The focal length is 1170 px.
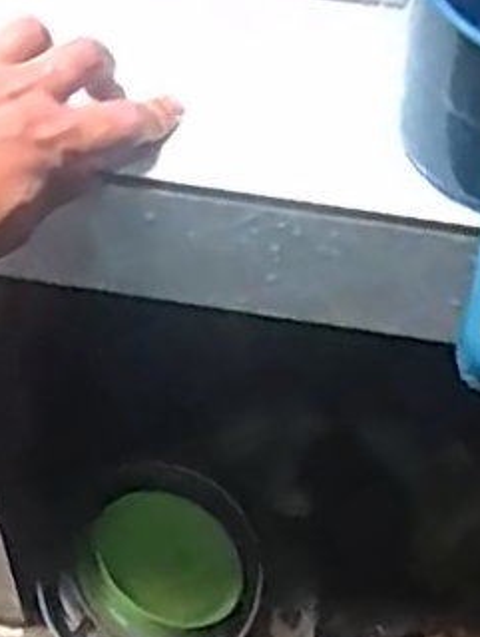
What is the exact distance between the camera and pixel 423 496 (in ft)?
4.443

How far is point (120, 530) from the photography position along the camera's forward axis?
127.5 centimetres

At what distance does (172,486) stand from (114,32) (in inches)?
29.86

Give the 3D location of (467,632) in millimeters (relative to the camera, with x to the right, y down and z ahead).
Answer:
(257, 357, 1349)

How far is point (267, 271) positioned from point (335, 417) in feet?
2.574

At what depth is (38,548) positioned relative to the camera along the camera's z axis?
1.249m

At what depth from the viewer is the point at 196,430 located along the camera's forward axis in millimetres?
1361

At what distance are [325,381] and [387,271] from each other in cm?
78.2

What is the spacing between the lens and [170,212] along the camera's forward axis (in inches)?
22.05

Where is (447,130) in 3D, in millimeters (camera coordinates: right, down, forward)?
(90, -82, 518)

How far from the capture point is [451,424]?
1.340 metres

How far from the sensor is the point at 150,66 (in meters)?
0.619

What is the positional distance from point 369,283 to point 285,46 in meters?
0.135

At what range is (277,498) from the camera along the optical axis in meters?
1.373

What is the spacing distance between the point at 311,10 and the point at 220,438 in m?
0.823

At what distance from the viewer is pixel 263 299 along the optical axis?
61.4cm

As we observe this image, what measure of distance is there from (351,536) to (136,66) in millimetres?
861

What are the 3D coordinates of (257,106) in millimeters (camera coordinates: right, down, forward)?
(9, -115, 634)
